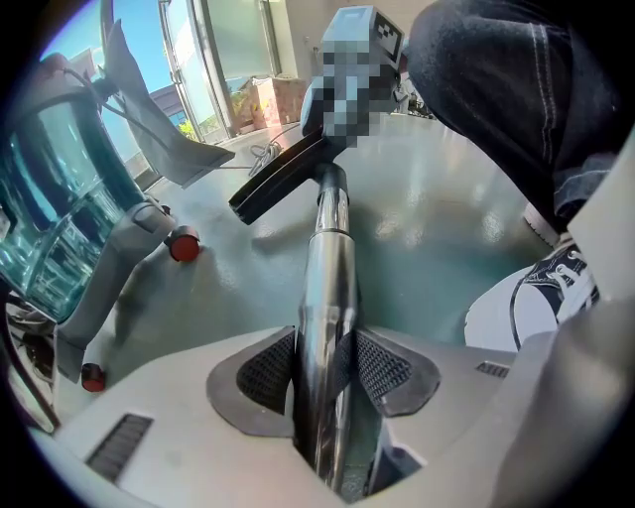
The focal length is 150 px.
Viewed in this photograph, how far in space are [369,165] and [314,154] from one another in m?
0.197

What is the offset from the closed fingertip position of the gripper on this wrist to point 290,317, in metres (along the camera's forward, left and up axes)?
(0.017, 0.036, -0.004)

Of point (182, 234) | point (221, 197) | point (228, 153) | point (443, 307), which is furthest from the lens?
point (221, 197)

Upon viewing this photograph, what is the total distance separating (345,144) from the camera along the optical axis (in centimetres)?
17.0

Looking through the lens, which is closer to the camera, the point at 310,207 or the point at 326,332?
the point at 326,332

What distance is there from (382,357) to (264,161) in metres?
0.447

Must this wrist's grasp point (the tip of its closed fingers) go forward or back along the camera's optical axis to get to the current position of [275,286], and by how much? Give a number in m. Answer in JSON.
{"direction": "forward", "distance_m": 0.038}

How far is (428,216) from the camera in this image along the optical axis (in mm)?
185

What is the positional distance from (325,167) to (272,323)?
18.6 cm

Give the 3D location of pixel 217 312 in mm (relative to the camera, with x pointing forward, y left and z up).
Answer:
(134, 109, -63)

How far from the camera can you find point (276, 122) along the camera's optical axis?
1250mm

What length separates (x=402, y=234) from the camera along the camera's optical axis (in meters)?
0.171

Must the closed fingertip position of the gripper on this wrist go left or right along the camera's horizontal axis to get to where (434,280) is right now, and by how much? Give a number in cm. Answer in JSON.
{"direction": "right", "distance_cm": 10.6}

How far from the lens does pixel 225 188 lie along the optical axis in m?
0.341

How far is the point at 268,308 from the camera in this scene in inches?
5.26

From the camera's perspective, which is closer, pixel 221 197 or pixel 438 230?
pixel 438 230

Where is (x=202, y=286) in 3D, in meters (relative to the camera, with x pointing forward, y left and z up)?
(0.156, 0.147, -0.041)

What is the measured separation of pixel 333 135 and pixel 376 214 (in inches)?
4.68

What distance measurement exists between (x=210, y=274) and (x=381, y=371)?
0.205 metres

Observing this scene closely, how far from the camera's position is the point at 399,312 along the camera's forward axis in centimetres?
11.7

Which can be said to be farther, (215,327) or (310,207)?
(310,207)

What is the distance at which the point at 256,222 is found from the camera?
0.721 ft

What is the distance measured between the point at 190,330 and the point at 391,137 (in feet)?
2.605

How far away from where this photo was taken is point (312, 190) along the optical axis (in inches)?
10.30

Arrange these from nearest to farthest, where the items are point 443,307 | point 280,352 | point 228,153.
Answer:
point 280,352 < point 443,307 < point 228,153

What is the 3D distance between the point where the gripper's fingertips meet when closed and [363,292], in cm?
4.2

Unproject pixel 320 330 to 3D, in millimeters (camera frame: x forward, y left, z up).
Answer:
(97, 0, -54)
